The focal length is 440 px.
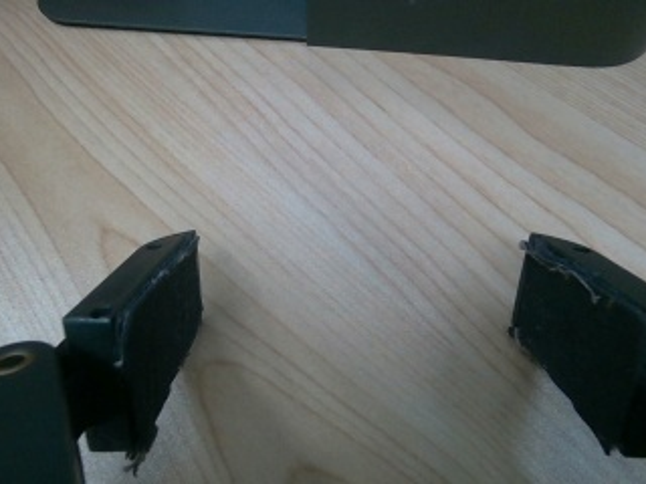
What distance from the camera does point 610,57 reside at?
0.145 metres

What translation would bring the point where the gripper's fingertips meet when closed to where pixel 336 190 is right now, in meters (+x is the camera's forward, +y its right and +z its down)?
(0.009, -0.003, -0.021)

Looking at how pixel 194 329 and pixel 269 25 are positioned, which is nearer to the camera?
pixel 194 329

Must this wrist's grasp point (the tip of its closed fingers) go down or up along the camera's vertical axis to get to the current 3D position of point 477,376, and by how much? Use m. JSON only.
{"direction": "down", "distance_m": 0.023}

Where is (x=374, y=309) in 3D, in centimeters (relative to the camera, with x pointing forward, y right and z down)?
(10.5, 1.2, 1.6)

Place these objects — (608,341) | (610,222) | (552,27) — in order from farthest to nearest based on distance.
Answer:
(552,27) > (610,222) > (608,341)

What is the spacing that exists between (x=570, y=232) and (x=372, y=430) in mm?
73

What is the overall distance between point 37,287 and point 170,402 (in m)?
0.046

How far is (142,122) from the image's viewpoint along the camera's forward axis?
0.133 meters

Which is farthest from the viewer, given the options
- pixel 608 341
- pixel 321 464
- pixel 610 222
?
pixel 610 222

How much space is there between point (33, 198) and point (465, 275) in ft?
0.386

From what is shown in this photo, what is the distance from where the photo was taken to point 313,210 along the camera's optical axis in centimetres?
11.8

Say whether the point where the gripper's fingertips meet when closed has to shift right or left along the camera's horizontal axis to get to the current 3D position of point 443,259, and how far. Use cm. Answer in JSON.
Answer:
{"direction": "right", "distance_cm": 2.4}

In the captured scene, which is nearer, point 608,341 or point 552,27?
point 608,341

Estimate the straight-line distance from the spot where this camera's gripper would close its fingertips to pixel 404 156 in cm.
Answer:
3.9

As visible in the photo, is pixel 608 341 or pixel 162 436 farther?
pixel 162 436

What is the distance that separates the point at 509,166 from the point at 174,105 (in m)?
0.103

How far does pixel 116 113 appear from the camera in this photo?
135 millimetres

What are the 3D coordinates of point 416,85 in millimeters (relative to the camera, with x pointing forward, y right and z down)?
(141, 30, -50)

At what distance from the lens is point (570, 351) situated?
73 millimetres

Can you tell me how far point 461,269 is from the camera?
0.363 ft

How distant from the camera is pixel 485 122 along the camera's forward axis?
0.441 feet

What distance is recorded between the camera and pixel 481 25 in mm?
140

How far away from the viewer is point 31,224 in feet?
0.377

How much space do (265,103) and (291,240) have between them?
0.164 feet

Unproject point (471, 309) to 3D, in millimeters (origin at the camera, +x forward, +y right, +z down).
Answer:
(106, 35, 16)

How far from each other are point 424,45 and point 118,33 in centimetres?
10.7
